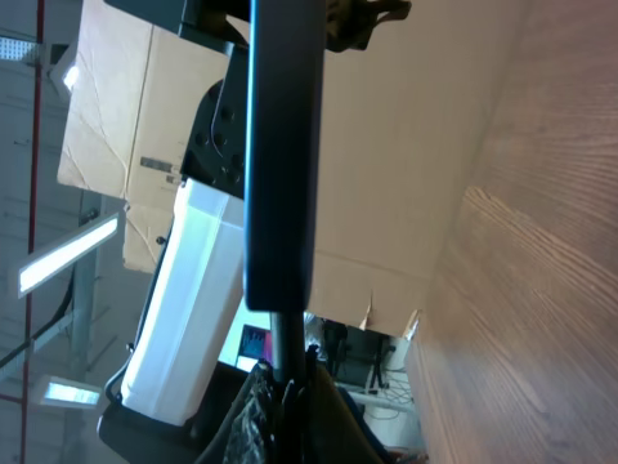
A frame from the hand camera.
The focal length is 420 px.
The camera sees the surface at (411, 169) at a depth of 34.4 inches.
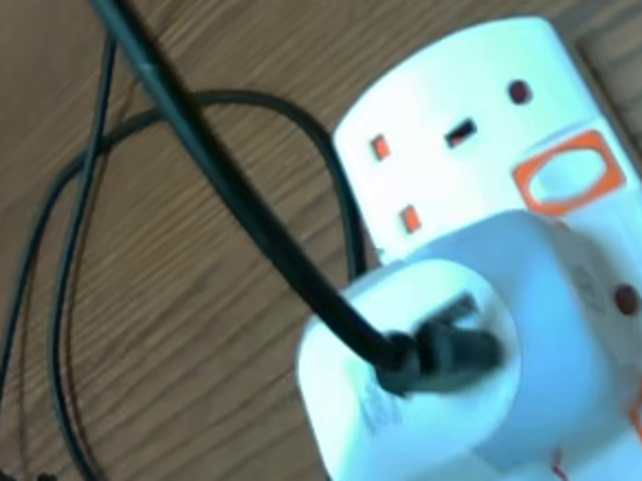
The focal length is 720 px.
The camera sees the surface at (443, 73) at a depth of 7.1 inches.
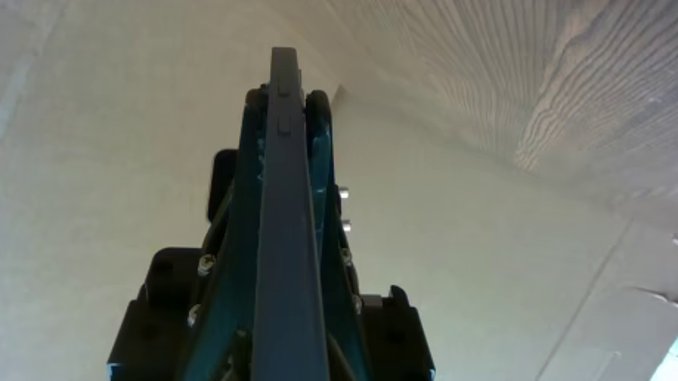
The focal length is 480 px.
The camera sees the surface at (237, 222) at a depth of 4.9 inches.
